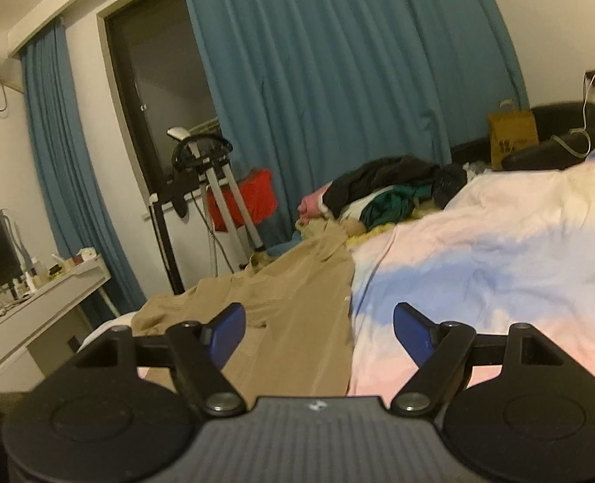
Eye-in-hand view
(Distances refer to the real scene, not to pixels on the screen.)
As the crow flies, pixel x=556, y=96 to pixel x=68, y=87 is 2.91 meters.
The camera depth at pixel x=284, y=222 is 1.64 meters.
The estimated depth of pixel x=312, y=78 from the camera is 1.49 meters.
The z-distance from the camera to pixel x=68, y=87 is 1.52 meters.
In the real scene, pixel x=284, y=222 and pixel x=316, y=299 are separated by 1.15 meters, point to point.
